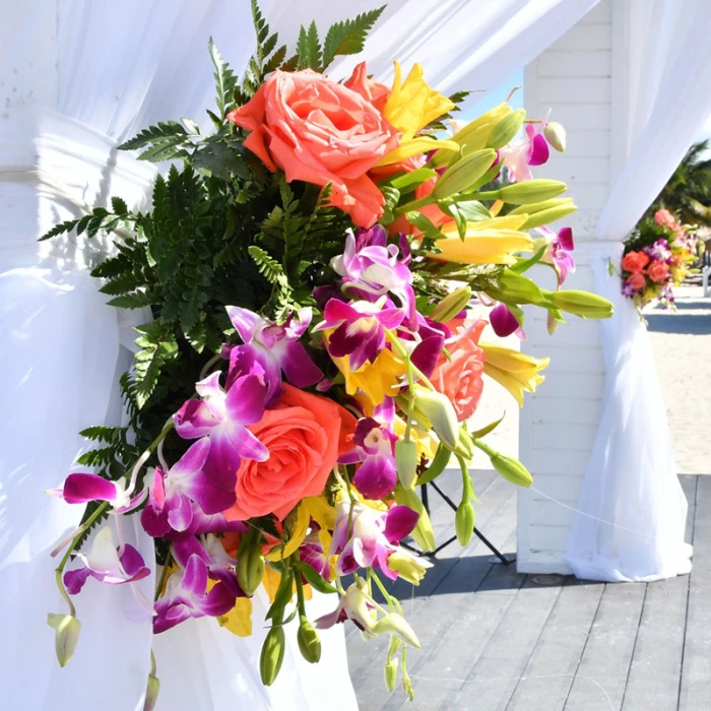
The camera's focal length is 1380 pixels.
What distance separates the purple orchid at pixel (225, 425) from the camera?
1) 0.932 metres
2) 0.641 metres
1
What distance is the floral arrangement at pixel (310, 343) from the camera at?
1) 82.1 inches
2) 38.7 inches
2
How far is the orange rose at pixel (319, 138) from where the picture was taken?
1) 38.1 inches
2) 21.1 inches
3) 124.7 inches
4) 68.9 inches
1
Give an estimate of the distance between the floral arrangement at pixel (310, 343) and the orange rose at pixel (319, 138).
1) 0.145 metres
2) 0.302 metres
1
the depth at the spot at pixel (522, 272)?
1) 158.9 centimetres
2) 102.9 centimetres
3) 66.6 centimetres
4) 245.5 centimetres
2
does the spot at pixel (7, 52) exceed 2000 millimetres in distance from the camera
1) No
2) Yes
1
